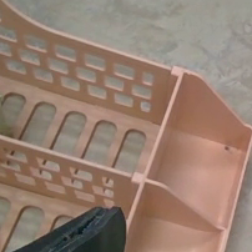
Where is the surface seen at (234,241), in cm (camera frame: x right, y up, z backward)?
(8.0, -8.7, -39.8)

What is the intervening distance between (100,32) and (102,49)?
11.3 cm

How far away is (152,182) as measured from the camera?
32.6 cm

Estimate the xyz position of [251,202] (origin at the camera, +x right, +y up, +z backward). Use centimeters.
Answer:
(9.7, -6.0, -41.2)

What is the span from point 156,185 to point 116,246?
180 mm

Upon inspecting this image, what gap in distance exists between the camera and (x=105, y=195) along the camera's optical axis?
36.6 cm

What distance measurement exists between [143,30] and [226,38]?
0.073 metres

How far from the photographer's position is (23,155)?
0.359 meters

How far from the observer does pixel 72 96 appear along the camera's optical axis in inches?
17.35

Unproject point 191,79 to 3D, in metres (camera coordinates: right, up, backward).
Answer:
(0.044, 0.031, -0.361)

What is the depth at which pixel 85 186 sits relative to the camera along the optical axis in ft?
1.203

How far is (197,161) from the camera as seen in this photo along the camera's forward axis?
42.5 cm

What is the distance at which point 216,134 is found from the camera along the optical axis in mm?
419

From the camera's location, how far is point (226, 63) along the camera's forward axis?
470 mm

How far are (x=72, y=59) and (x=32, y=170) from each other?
3.24 inches

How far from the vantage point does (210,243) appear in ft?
1.211
